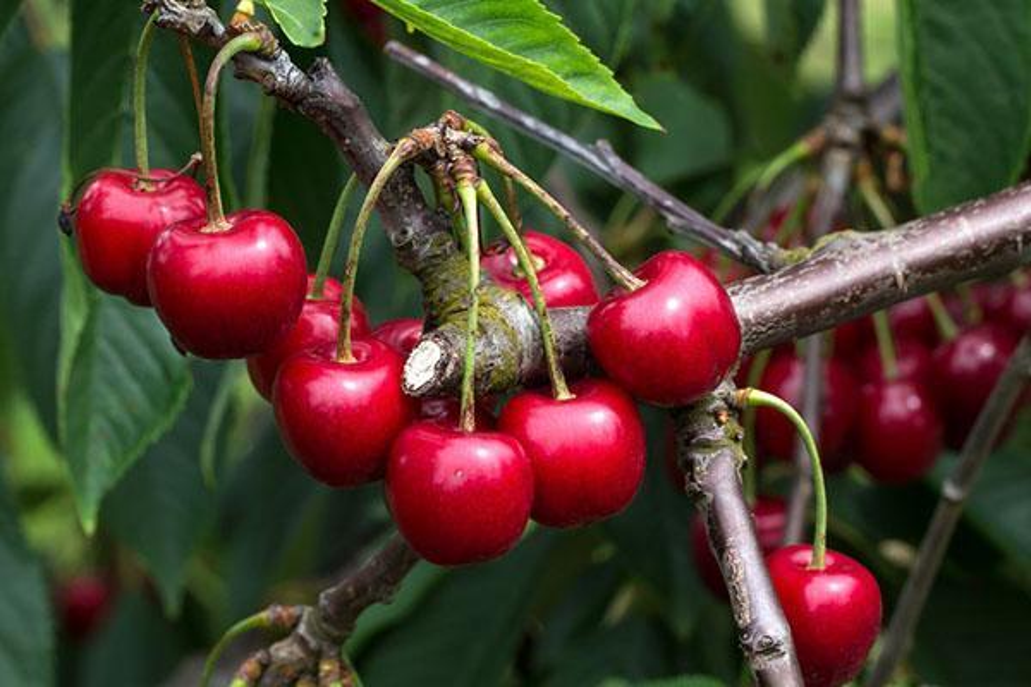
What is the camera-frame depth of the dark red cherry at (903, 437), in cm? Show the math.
Edge pixels: (898, 378), (898, 483)
True size across the view: about 2.1 cm
Apparent size = 483 - 378 = 105 px
Focal length: about 4220 px
Distance from the camera = focal length * true size / apparent size = 4220 * 2.1 / 105 = 84.4 cm
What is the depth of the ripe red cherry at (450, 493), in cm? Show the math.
Edge pixels: (385, 493), (534, 493)
True size across the view: about 2.3 cm
Apparent size = 534 - 385 = 149 px
Distance from the camera = focal length * true size / apparent size = 4220 * 2.3 / 149 = 65.1 cm
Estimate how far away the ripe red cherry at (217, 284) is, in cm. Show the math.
Edge pixels: (147, 284), (307, 284)
True size across the view: about 2.5 cm
Apparent size = 307 - 147 = 160 px
Distance from the camera = focal length * true size / apparent size = 4220 * 2.5 / 160 = 65.9 cm
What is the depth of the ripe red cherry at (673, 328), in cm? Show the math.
Edge pixels: (605, 375), (715, 275)
True size across the view: about 2.3 cm
Apparent size = sqrt((715 - 605)^2 + (375 - 275)^2) = 149 px
Distance from the camera = focal length * true size / apparent size = 4220 * 2.3 / 149 = 65.1 cm
